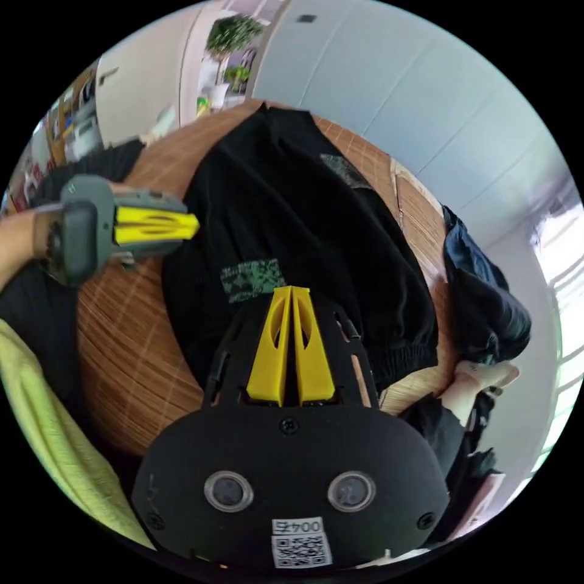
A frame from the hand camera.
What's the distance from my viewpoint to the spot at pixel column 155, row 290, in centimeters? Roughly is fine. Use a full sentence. The camera is separated from the spot at pixel column 155, row 290 by 20 cm.
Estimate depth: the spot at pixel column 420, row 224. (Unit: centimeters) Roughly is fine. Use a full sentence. The camera is separated from the spot at pixel column 420, row 224 by 50 cm.
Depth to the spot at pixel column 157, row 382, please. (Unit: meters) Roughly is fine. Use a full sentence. From the viewpoint of this photo, the spot at pixel column 157, row 382 is 0.17 m away.
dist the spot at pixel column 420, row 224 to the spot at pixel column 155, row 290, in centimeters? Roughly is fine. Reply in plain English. Straight-line distance, the spot at pixel column 420, row 224 to the spot at pixel column 155, row 290: 78 cm.
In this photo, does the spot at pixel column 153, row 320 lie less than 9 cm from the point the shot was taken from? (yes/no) No.
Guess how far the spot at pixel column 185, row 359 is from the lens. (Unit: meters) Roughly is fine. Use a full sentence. In this image, the depth of the spot at pixel column 185, row 359 is roughly 0.19 m.
